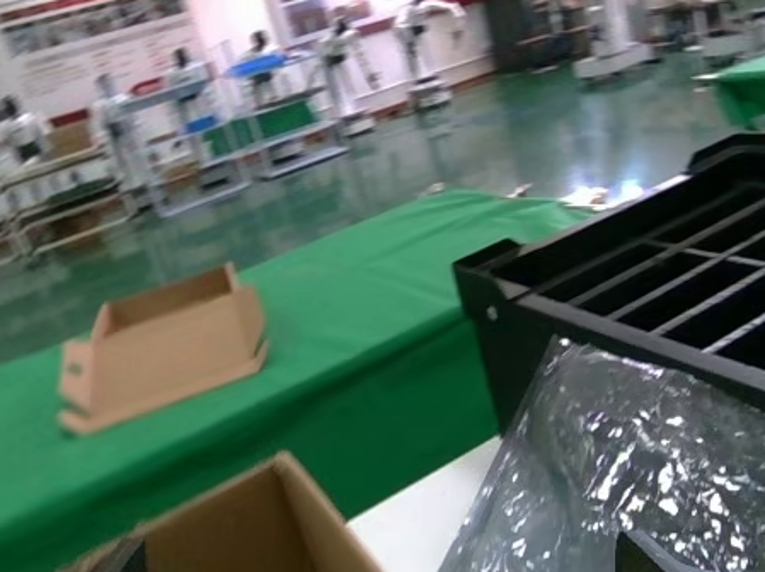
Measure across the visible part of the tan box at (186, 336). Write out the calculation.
Actual size: about 29.8 cm
Edge pixels: (60, 383), (261, 309)
Size in the image = sqrt((261 - 60)^2 + (383 - 309)^2) = 214 px
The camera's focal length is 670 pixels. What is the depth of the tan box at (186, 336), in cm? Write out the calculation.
Distance from the camera = focal length * actual size / size in the image = 670 * 29.8 / 214 = 93.3 cm
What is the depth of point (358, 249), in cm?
126.9
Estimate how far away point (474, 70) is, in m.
8.600
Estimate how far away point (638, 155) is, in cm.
430.5
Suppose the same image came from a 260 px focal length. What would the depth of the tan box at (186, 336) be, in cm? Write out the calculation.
Distance from the camera = focal length * actual size / size in the image = 260 * 29.8 / 214 = 36.2 cm
